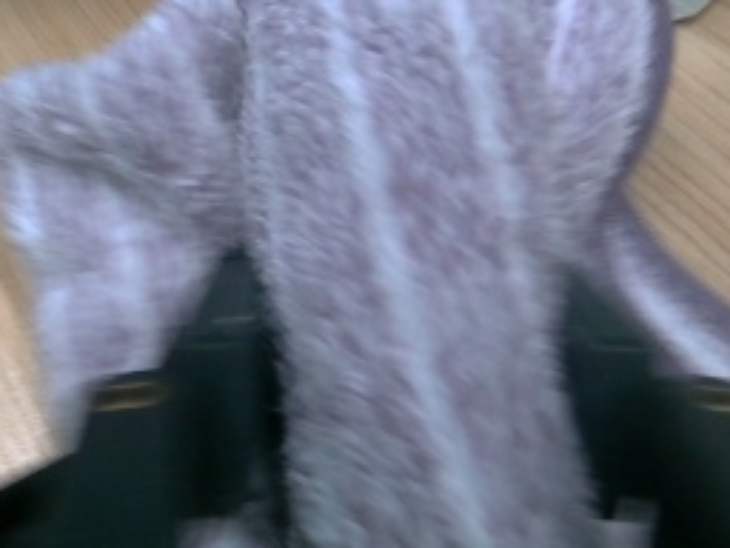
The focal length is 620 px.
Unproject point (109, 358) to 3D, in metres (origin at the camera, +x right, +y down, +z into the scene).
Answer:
(-0.038, 0.013, 0.091)

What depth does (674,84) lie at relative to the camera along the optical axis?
15.0 centimetres

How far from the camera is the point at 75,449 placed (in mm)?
61

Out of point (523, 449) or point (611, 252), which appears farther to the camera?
point (611, 252)

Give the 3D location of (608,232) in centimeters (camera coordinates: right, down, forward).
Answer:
(4.2, -0.7, 10.8)

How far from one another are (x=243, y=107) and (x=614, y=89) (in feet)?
0.239

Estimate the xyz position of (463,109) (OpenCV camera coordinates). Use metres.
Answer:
(0.014, -0.024, 0.092)

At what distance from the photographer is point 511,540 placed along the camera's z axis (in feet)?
0.249

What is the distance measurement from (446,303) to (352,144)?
0.088ft

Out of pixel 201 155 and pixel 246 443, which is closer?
pixel 246 443

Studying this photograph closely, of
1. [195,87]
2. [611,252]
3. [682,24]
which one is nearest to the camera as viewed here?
[611,252]

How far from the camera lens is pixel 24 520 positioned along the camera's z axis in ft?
0.202

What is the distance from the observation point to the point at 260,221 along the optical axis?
0.093 metres

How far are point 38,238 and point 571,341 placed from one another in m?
0.087

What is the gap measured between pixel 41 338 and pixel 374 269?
0.057 meters

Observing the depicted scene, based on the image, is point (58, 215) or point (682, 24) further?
point (682, 24)

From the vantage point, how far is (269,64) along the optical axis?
0.319 feet

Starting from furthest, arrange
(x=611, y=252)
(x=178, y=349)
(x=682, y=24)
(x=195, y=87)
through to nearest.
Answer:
(x=682, y=24), (x=195, y=87), (x=611, y=252), (x=178, y=349)

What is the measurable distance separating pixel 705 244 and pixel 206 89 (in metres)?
0.106

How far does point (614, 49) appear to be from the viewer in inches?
4.99

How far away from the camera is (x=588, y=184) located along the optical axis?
11.4 centimetres

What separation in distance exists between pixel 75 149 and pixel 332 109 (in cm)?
5.7

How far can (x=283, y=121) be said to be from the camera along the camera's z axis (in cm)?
9.3
